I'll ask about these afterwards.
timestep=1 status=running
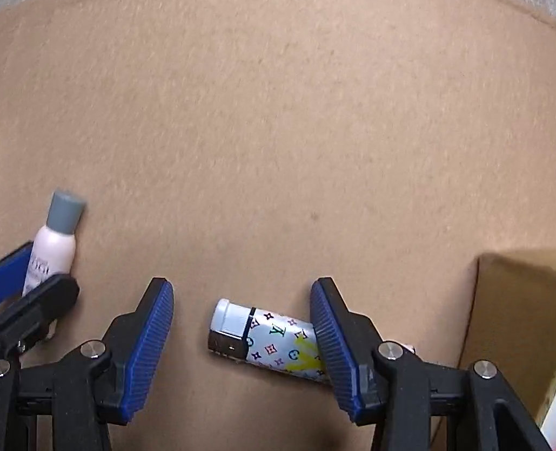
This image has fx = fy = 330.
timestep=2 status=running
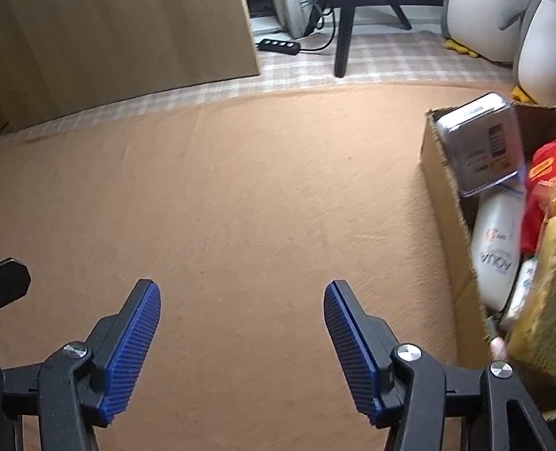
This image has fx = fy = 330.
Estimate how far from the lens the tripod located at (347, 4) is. Close to 36 cm.
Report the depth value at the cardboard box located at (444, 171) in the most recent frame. 23 cm or so.
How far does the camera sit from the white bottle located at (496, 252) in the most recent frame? It's 22 cm away.
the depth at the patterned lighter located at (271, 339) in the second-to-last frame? Close to 12 cm.
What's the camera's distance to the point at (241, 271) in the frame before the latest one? About 13 cm.
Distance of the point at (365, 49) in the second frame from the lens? Looks like 44 cm.
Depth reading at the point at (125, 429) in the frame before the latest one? 14 cm, roughly.
